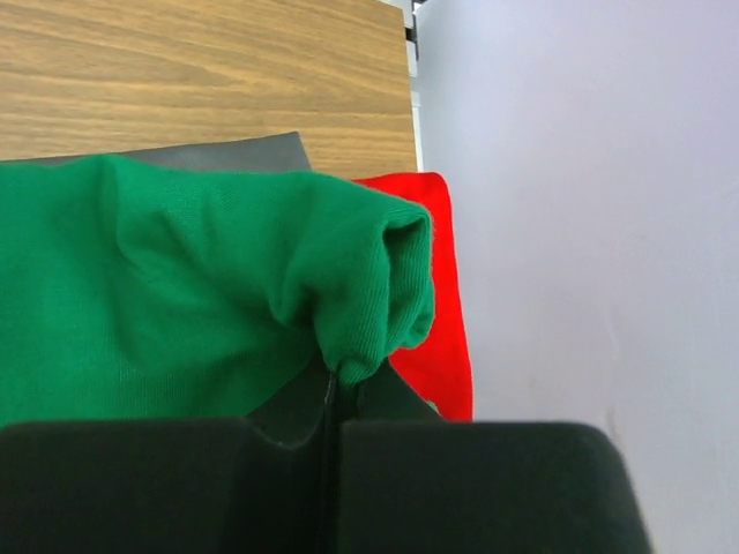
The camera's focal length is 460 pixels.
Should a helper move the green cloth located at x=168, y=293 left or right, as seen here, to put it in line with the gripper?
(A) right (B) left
(A)

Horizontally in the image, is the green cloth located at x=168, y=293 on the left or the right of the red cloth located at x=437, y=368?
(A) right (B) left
(B)

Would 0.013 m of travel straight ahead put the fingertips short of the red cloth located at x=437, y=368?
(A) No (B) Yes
(B)

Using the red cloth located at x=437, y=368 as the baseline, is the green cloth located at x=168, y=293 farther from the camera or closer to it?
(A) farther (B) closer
(B)

